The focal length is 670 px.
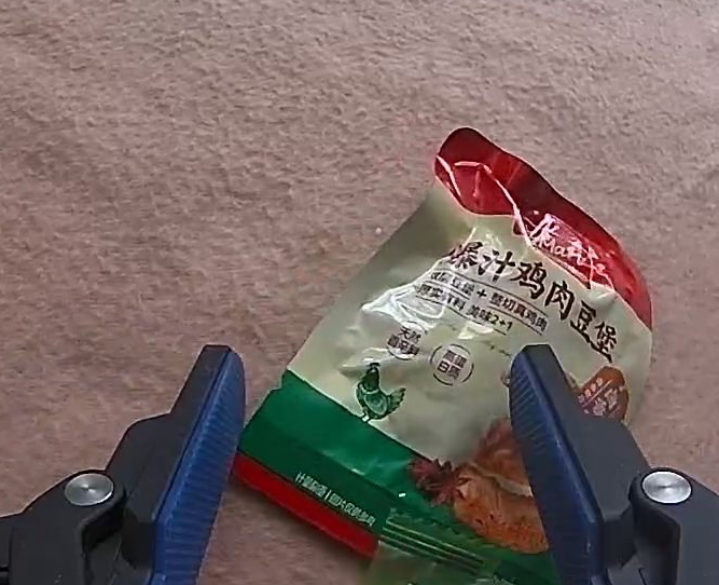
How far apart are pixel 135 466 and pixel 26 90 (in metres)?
0.100

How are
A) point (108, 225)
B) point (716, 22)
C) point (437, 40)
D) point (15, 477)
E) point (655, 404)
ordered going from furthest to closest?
point (716, 22) → point (437, 40) → point (655, 404) → point (108, 225) → point (15, 477)

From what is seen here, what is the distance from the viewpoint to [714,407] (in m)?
0.159

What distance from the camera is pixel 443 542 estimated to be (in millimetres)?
121

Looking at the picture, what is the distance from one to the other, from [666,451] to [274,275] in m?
0.104

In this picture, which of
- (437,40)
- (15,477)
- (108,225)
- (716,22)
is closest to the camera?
(15,477)

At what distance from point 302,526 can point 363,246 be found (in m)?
0.062

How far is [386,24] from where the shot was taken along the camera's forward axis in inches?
7.01

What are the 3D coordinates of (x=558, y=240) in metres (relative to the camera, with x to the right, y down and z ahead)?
(0.045, -0.011, 0.144)

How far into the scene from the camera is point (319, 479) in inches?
4.72

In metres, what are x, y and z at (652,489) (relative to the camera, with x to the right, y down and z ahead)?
(0.037, 0.026, 0.077)

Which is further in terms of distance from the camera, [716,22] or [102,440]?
[716,22]

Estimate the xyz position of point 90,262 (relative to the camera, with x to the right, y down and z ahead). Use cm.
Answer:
(-5.5, -0.5, 12.9)

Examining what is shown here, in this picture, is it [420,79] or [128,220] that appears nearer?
[128,220]

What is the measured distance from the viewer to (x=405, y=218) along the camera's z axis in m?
0.155

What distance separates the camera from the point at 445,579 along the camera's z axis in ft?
0.392

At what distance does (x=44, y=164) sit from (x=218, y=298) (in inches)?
1.95

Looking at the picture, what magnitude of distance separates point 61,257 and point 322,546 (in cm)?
7.7

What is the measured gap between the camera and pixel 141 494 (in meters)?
0.079

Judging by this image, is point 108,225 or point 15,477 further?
point 108,225

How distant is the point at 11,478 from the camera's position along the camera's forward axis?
109 mm

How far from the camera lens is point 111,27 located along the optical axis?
15.1 cm

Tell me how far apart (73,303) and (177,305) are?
0.070 ft
